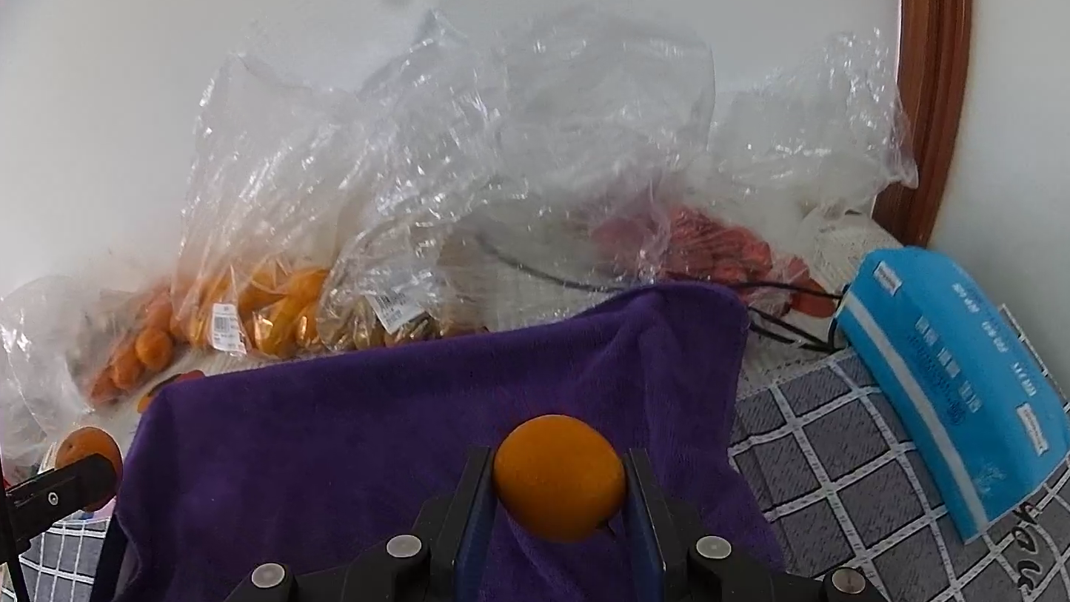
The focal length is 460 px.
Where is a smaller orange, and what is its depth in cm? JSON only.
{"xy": [556, 474], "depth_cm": 10.2}
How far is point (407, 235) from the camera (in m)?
0.25
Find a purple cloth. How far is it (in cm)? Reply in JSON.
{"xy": [301, 463], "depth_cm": 22.2}
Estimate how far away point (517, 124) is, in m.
0.21
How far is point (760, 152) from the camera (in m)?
0.28
